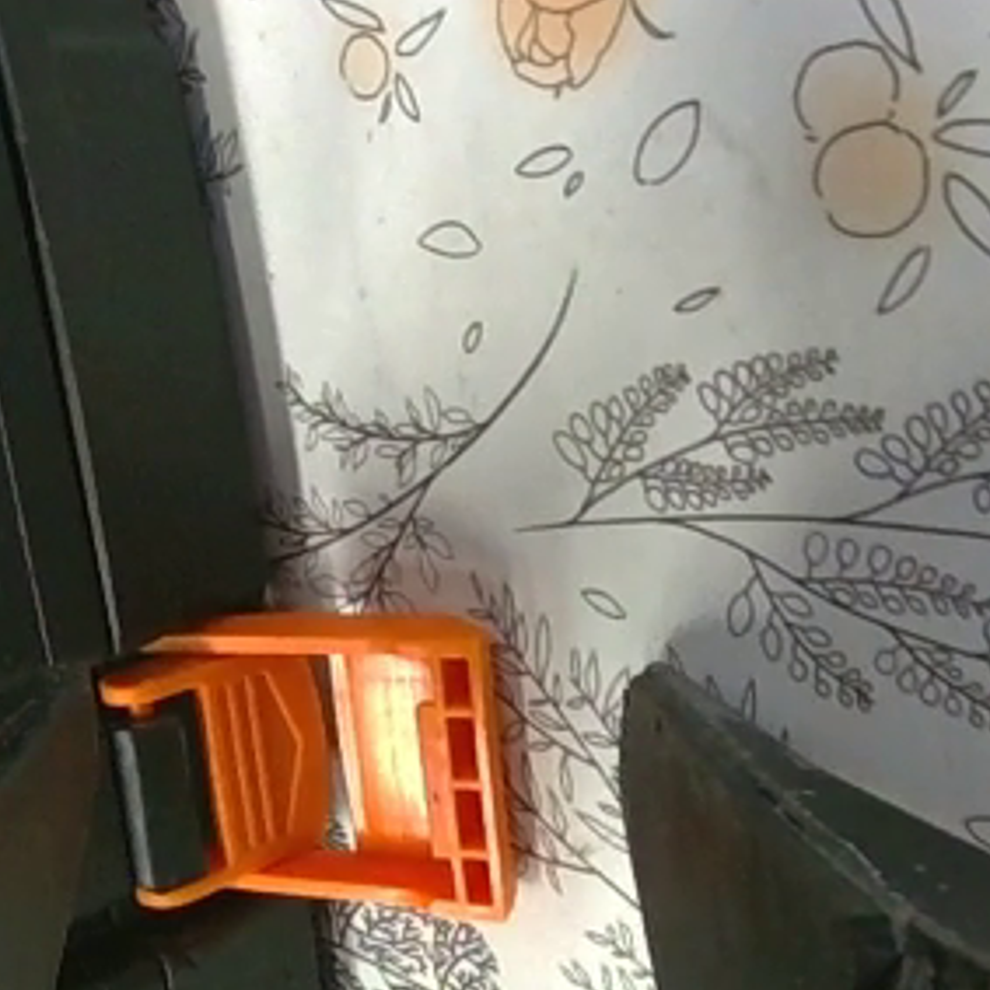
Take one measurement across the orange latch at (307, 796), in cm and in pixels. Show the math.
Actual span ≈ 3.7 cm
Endpoints: (307, 613), (307, 897)
Span in pixels = 897 - 613 = 284 px
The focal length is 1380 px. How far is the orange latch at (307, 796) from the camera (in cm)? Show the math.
Depth = focal length × actual span / span in pixels = 1380 × 3.7 / 284 = 18.0 cm
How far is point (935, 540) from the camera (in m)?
0.12
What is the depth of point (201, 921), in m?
0.18
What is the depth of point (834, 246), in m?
0.12
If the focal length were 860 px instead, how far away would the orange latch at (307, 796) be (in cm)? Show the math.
Depth = focal length × actual span / span in pixels = 860 × 3.7 / 284 = 11.2 cm
